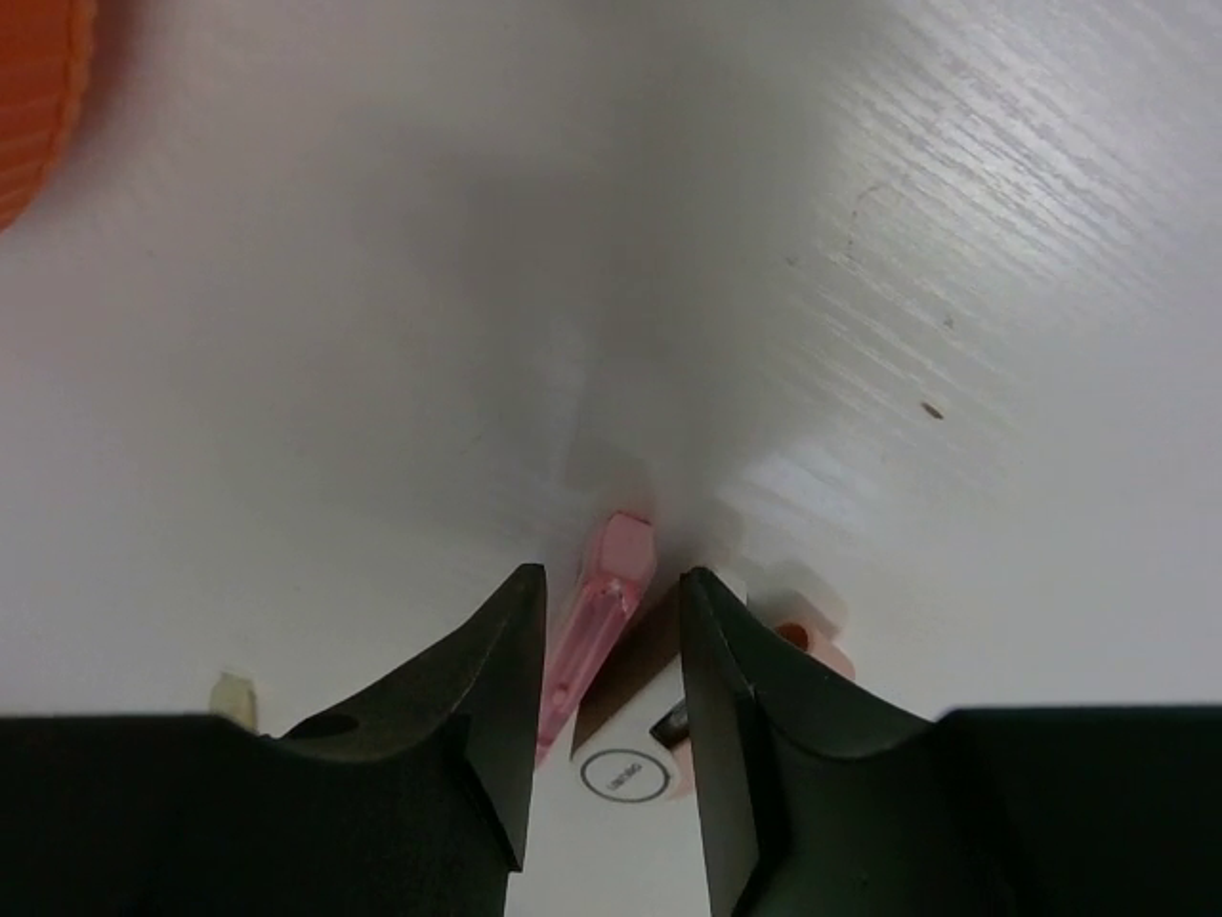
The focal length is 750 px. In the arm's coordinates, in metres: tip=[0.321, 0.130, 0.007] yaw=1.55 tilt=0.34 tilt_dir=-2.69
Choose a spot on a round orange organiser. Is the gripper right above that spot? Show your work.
Round orange organiser: pixel (48, 90)
Spot straight below the gripper: (614, 562)
Offset right in the picture ≈ -0.083 m
Offset up in the picture ≈ 0.086 m
Picture right, in the arm's axes = (cos(yaw), sin(yaw)) = (cos(1.55), sin(1.55)) = (0.021, 1.000)
Picture up, in the arm's axes = (-sin(yaw), cos(yaw)) = (-1.000, 0.021)
Move = offset right · picture right + offset up · picture up = -0.083 · (0.021, 1.000) + 0.086 · (-1.000, 0.021) = (-0.088, -0.081) m
New position = tip + move = (0.321, 0.130) + (-0.088, -0.081) = (0.233, 0.049) m
Length of the move = √((-0.088)² + (-0.081)²) = 0.120 m
Lined up (within 0.02 m)? 0.120 ≥ 0.02, so no
